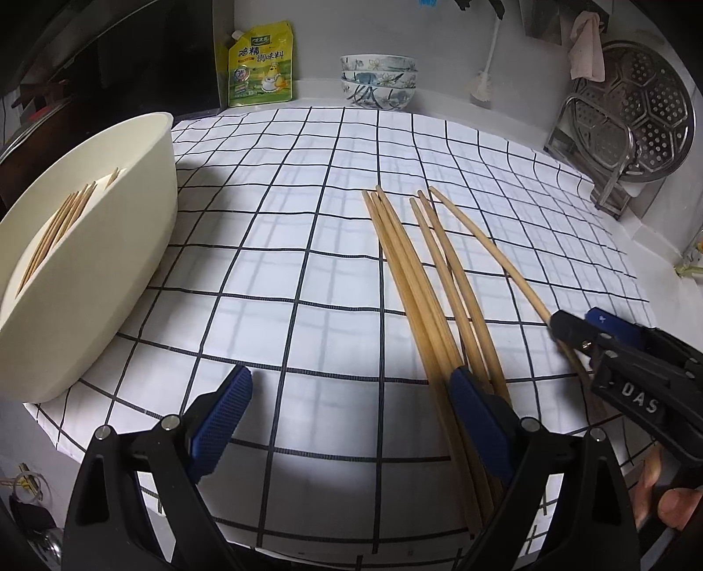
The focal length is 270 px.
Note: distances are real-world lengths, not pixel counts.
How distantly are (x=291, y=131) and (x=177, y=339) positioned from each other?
27.4 centimetres

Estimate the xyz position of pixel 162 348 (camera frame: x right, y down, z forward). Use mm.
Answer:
(-104, 30, 119)

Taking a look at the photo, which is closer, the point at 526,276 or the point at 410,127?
the point at 526,276

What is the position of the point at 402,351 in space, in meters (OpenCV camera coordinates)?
(0.026, 0.029, 0.132)

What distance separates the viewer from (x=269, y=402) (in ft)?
0.36

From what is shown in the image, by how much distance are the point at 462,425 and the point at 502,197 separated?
23.4cm

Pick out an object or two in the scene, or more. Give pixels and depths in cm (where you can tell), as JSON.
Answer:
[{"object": "cream tub", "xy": [110, 264]}, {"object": "hanging brush", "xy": [486, 88], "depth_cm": 34.2}, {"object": "yellow seasoning pouch", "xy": [259, 66]}, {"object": "checked cloth", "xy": [286, 264], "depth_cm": 16.0}, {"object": "perforated steamer plate", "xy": [633, 119]}]

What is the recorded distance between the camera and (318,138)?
0.27 metres

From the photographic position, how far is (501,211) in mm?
221

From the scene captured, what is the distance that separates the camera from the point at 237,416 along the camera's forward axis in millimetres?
91

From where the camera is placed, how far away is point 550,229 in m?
0.22

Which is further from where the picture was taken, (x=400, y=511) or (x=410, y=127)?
(x=410, y=127)

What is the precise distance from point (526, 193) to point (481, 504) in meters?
0.32

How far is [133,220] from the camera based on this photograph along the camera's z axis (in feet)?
0.33

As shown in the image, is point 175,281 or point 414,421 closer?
point 414,421

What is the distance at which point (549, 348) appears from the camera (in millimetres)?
138

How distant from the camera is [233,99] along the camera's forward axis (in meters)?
0.37

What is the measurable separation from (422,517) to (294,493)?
5.7cm
